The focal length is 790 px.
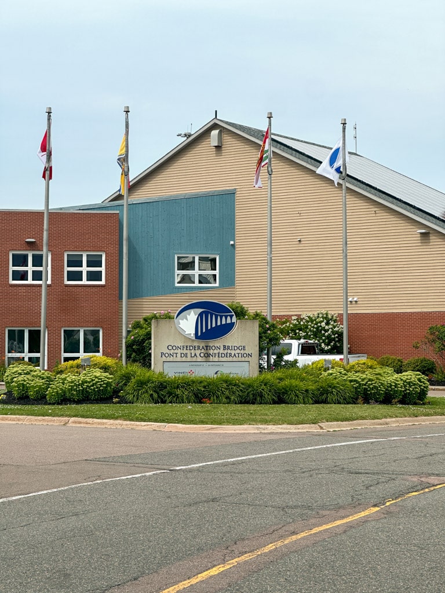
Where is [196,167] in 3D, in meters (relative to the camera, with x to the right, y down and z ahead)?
(-1.28, -6.44, 39.09)

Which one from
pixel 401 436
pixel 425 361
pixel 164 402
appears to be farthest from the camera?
pixel 425 361

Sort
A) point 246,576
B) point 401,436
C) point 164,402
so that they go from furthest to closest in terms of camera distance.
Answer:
point 164,402 → point 401,436 → point 246,576

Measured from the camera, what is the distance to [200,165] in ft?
128

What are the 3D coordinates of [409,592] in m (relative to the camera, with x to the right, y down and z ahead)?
(1.30, 2.05, 5.46)

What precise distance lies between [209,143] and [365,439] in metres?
27.0

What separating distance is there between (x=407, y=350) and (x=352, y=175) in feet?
27.2

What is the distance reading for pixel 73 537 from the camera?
277 inches

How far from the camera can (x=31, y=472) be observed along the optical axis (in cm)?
1062

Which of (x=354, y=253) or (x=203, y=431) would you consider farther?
(x=354, y=253)

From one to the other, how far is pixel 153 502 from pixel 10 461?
149 inches

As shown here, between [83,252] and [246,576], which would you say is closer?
[246,576]

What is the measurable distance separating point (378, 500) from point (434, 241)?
25804 millimetres

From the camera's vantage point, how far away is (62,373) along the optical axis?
21812mm

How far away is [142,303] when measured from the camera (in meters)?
35.5

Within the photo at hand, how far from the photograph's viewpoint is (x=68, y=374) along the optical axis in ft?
68.4

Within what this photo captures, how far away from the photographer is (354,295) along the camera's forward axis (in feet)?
113

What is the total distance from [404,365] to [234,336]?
11.8 m

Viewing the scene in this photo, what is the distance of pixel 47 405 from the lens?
19625mm

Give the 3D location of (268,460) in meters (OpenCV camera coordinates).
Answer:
(0.67, 2.39, 11.45)

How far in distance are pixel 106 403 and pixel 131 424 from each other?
3.79 m

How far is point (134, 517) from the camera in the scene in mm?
7828

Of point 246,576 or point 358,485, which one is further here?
point 358,485
